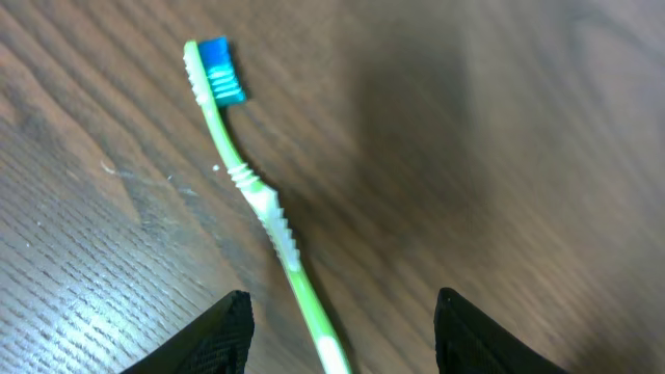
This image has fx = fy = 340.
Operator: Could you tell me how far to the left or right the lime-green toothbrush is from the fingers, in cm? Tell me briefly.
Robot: Roughly 5.1 centimetres to the left.
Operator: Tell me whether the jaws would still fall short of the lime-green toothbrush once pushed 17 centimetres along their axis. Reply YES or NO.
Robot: NO
